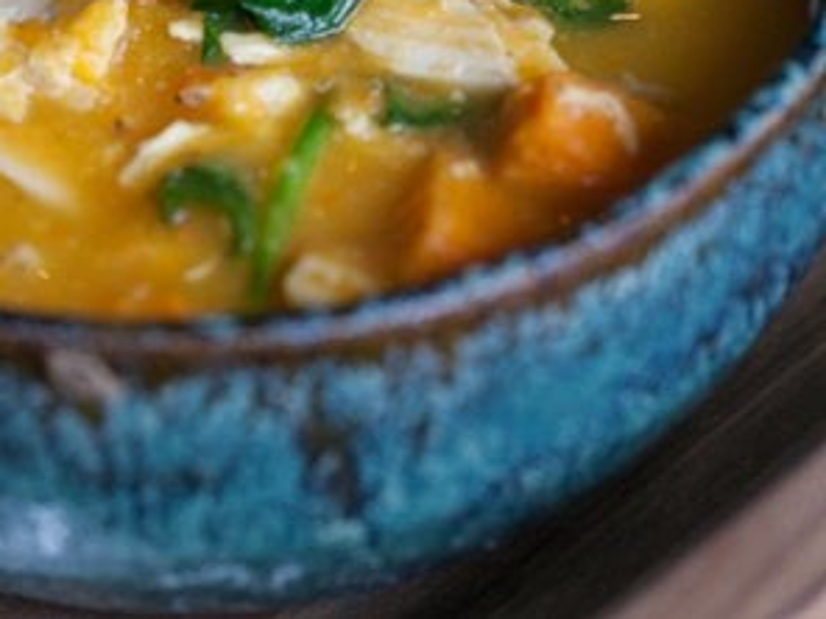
<question>How wide should I open the fingers to get around the carrot piece at (573, 135)?</question>
<answer>About 1.5 centimetres, judging by the image.</answer>
<question>Find the distance between the carrot piece at (573, 135) and the camera.</question>
<answer>Around 39.3 centimetres.</answer>
